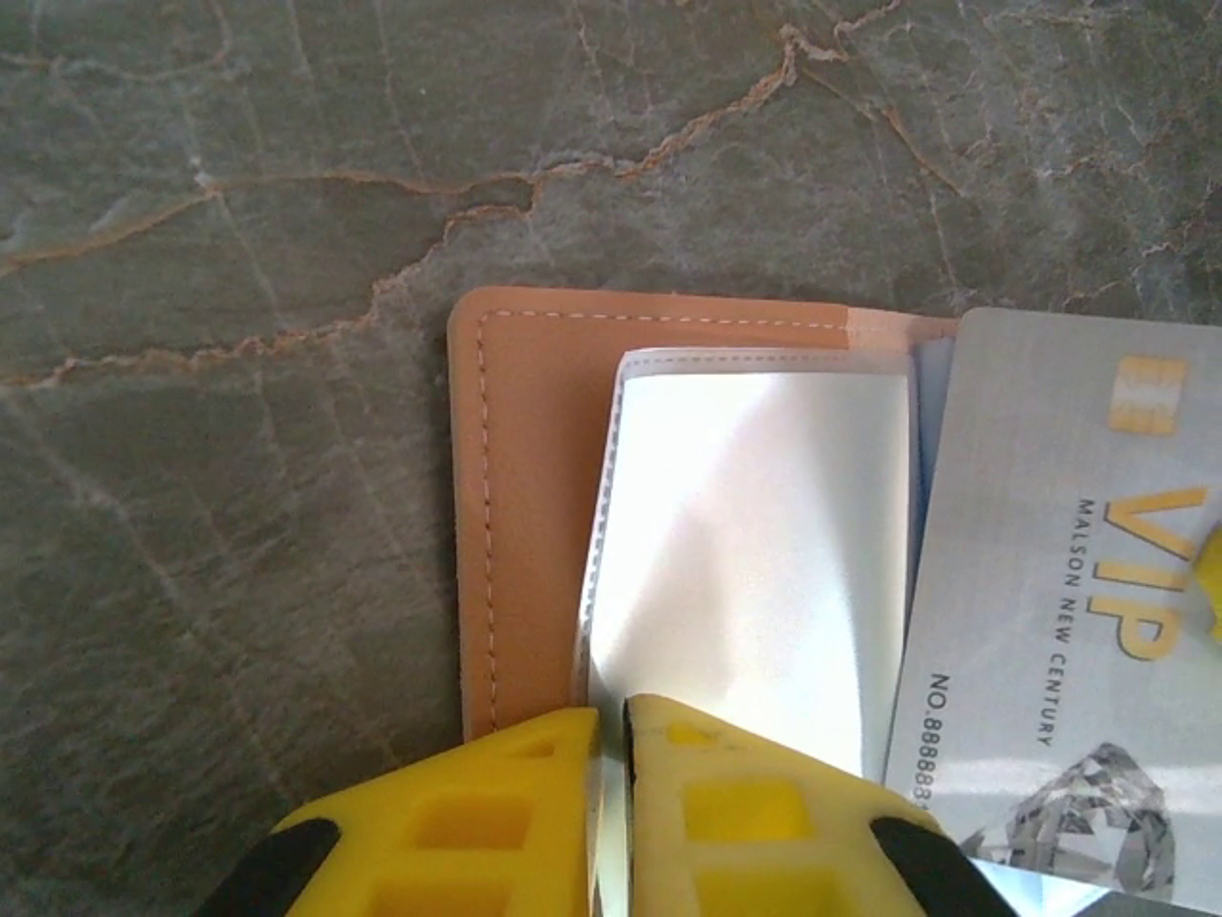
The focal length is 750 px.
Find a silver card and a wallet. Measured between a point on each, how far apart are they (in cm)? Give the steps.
Silver card: at (1070, 574), depth ≈ 11.3 cm
Wallet: at (526, 478), depth ≈ 9.2 cm
Gap in the image plane ≈ 8.2 cm
Depth gap = 11.3 - 9.2 = 2.1 cm
Total distance = √(gap in the image plane² + depth gap²) = √(8.2² + 2.1²) = 8.5 cm
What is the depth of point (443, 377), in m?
0.089
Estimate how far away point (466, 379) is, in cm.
8.9
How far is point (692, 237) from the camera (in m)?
0.107
